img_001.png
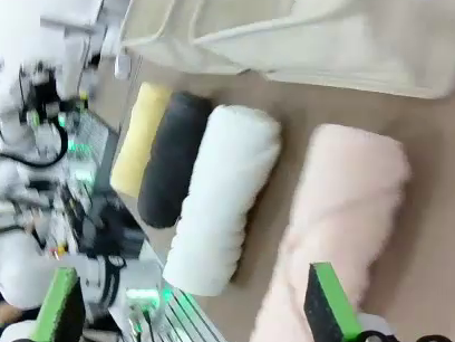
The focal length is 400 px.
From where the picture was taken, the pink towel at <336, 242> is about 27.5 centimetres away.
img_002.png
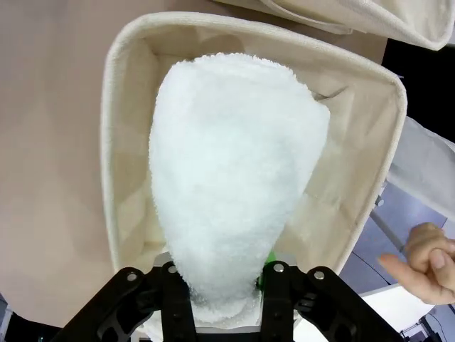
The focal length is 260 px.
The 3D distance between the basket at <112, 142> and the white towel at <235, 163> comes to 8.9 centimetres.
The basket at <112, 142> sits 13.7 centimetres from the camera.
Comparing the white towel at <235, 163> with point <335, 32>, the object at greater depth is point <335, 32>.
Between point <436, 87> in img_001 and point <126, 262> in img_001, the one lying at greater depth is point <126, 262> in img_001.
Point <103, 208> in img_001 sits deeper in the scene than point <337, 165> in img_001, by 179.0 centimetres.
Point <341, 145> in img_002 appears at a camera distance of 25.9 centimetres.
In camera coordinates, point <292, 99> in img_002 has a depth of 8.4 centimetres.
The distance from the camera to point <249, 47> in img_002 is 16.3 centimetres.
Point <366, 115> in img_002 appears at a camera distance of 22.4 centimetres.
